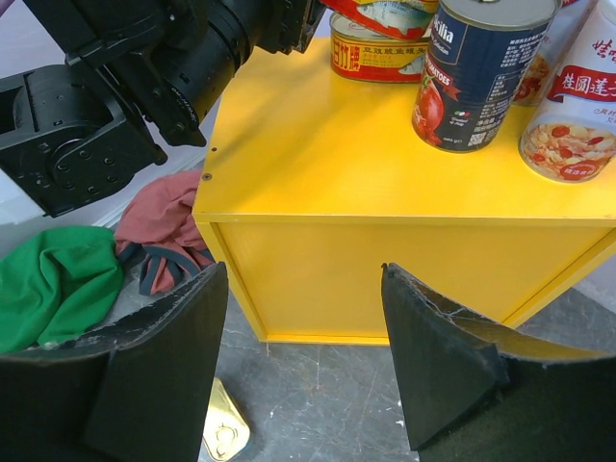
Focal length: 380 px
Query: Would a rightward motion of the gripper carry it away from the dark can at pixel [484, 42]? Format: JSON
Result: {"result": false}
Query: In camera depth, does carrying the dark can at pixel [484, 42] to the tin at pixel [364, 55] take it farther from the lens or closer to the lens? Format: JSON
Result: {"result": "farther"}
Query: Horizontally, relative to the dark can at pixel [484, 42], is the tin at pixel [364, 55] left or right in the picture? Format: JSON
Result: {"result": "left"}
